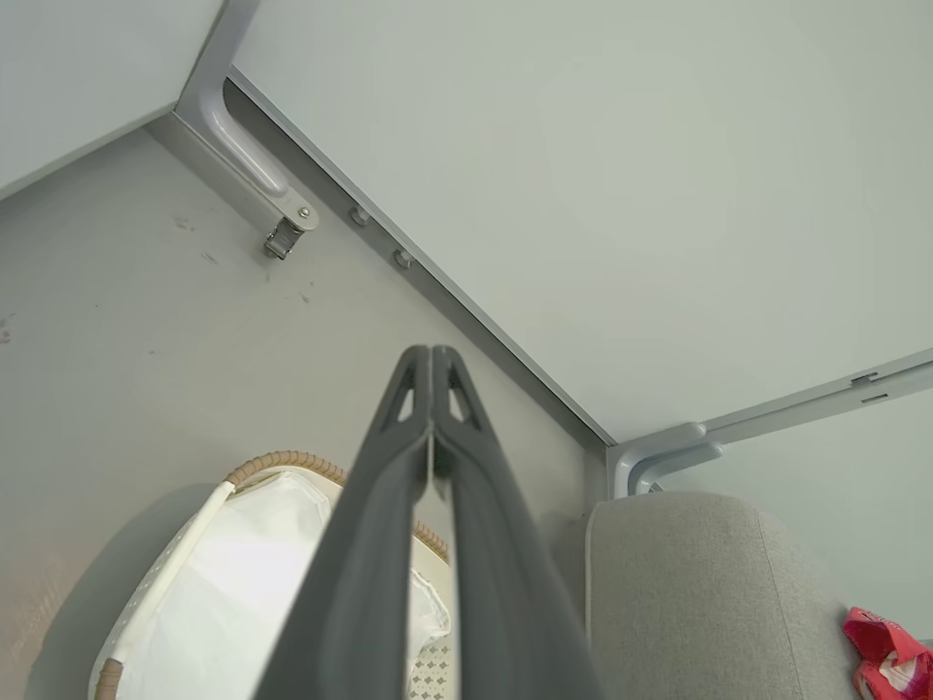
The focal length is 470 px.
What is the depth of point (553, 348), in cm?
80.1
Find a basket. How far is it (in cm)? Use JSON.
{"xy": [280, 462], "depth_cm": 36.3}
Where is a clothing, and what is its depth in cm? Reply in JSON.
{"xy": [922, 672], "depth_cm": 43.6}
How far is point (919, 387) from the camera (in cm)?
66.7
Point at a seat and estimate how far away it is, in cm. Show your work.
Position in the image: (697, 592)
Edges: (587, 595), (838, 595)
Apparent size = 838 - 587 = 251 px
True size ~ 28.0 cm
Distance = focal length * true size / apparent size = 470 * 28.0 / 251 = 52.4 cm
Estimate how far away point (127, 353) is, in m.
0.46
